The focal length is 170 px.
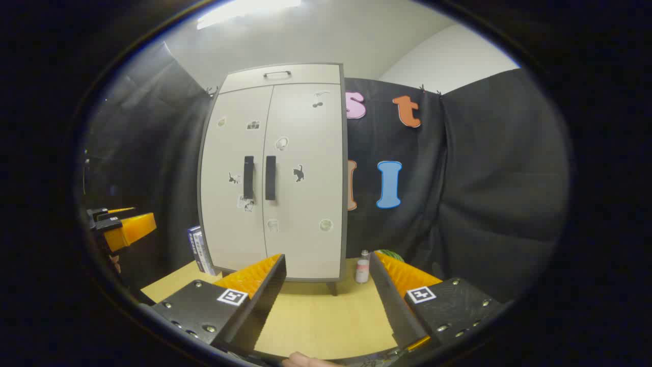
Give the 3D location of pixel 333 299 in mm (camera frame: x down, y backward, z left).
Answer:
(627, -627, -32)

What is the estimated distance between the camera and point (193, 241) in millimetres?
549

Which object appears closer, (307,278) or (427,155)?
(307,278)

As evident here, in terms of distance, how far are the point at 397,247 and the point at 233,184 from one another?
107.6 cm

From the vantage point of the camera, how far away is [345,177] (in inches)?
20.54

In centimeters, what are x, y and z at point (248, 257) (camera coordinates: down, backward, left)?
(30.4, -52.3, 30.1)

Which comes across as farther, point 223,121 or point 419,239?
point 419,239

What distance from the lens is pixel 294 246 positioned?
52.8 cm

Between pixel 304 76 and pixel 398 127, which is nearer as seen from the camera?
pixel 304 76

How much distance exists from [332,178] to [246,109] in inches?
17.61

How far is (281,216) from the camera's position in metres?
0.52

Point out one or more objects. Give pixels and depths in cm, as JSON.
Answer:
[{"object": "small bottle", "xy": [362, 269], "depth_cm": 76.4}]

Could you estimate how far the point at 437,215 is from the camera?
0.89m

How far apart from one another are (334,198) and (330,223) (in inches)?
3.76

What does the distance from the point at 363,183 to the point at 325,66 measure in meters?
0.74

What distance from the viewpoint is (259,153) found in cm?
51.0

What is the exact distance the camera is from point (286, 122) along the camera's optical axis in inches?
19.97

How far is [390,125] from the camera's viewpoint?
0.90 m
